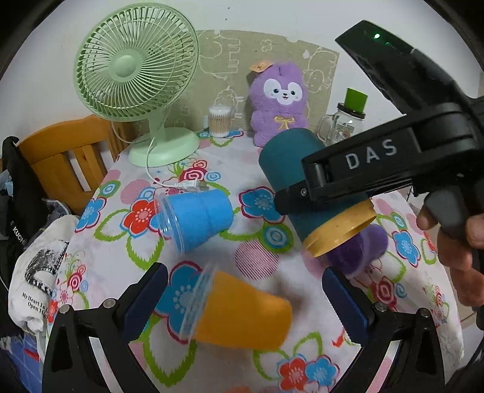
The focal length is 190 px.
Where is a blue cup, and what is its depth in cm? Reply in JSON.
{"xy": [197, 219], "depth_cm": 18.9}
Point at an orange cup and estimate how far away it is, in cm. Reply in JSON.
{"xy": [242, 314], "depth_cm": 12.2}
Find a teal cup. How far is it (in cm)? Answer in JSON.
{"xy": [288, 157], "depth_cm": 13.9}
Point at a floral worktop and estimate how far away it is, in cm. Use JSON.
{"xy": [257, 259], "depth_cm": 22.1}
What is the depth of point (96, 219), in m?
0.239
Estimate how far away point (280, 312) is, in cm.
13.2
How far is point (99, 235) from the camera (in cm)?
22.0
